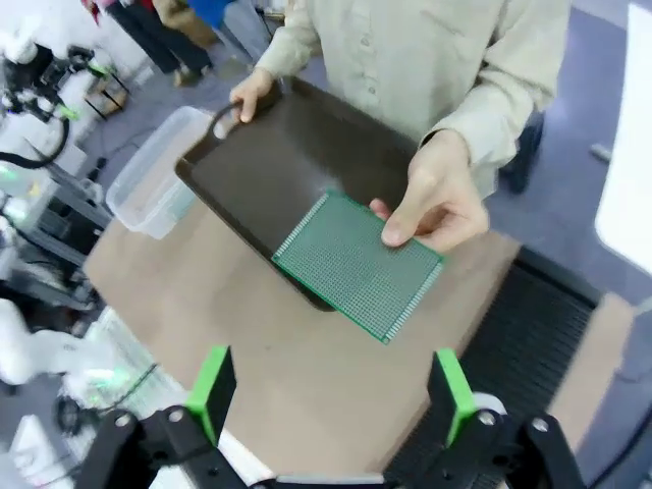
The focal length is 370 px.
Ranking point <406, 100> and the PCB @ <356, 264> by distance from the camera, which comes out farther?

point <406, 100>

Estimate how far from the lens point <120, 387> is. No need to be exact.

34 in

Is point <268, 41> or is point <30, 272> the farther one from the camera?

point <268, 41>

Who's farther from the camera here, point <184, 233> or point <457, 22>?

point <184, 233>

How far away does point <128, 332> sit from the point where this was shot? No need to be exact.

36 in

